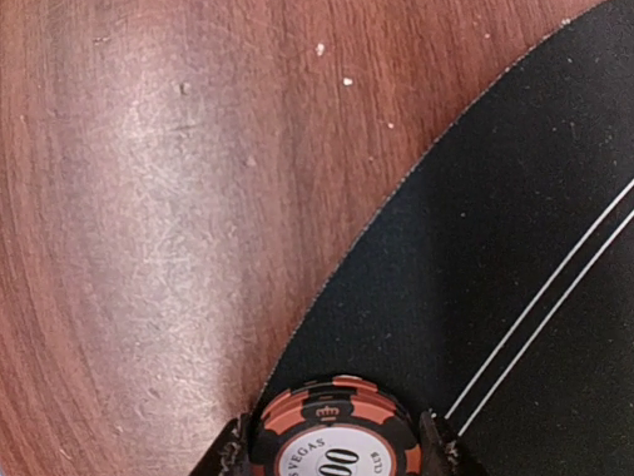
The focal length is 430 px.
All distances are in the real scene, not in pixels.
- straight-line distance pixel x=79, y=301 to pixel x=382, y=36: 0.099 meters
- depth to pixel x=382, y=36: 0.090 meters
- point-to-point distance pixel x=231, y=377–pixel x=609, y=139: 0.115 meters
- distance camera to pixel x=79, y=301: 0.097 meters
- pixel x=437, y=227 depth from viewpoint: 0.094 meters
- range to pixel x=129, y=221: 0.095 meters
- pixel x=231, y=377 camera depth: 0.100 meters
- range to pixel x=536, y=323: 0.097 meters
